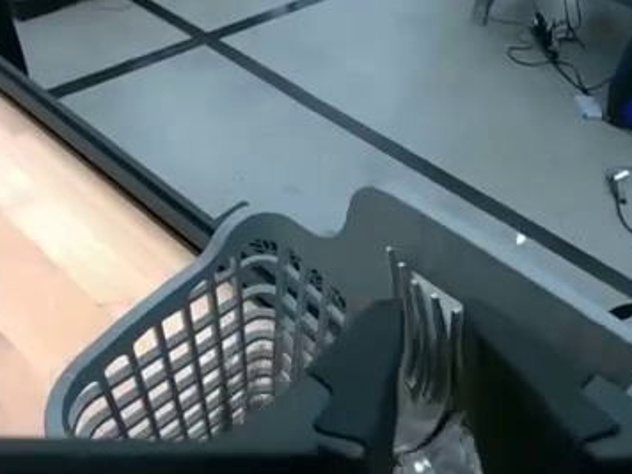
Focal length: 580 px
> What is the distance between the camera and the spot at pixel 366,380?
0.07 m
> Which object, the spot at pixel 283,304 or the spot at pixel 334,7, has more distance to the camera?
The spot at pixel 334,7
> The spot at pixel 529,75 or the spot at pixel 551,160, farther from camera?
The spot at pixel 529,75
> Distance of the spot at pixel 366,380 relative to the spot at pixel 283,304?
0.13 m
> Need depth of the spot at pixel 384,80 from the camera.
2.18 m
